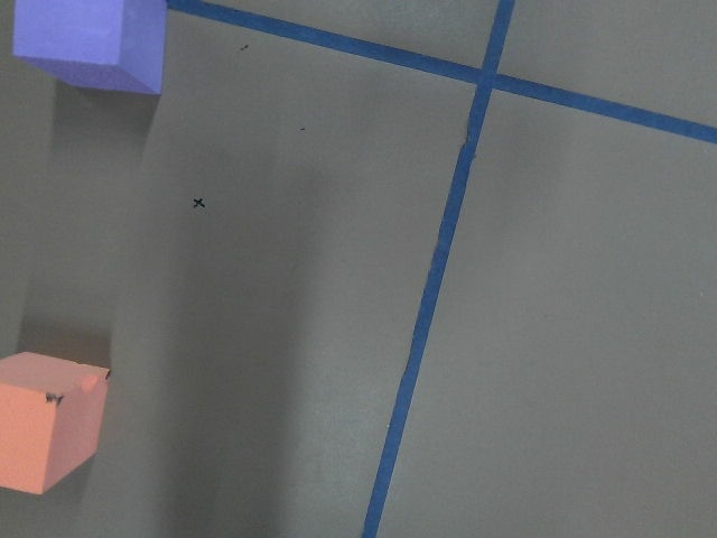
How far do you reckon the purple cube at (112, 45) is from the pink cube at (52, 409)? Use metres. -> about 0.203 metres
